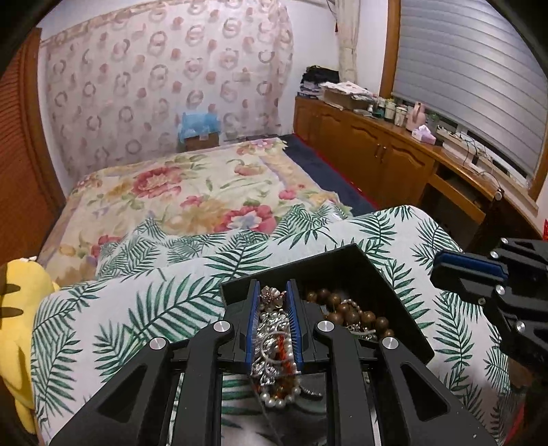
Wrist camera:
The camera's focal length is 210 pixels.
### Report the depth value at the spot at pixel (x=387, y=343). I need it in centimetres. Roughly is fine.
Approximately 6 centimeters.

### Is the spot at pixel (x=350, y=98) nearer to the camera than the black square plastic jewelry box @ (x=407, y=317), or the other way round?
The black square plastic jewelry box @ (x=407, y=317).

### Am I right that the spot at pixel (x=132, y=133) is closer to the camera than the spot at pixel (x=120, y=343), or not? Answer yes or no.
No.

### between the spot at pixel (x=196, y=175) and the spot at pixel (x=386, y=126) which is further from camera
The spot at pixel (x=386, y=126).

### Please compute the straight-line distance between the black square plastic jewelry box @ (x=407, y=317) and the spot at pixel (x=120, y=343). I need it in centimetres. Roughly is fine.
Approximately 26 centimeters.

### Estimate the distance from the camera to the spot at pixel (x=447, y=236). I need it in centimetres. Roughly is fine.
Approximately 29 centimeters.

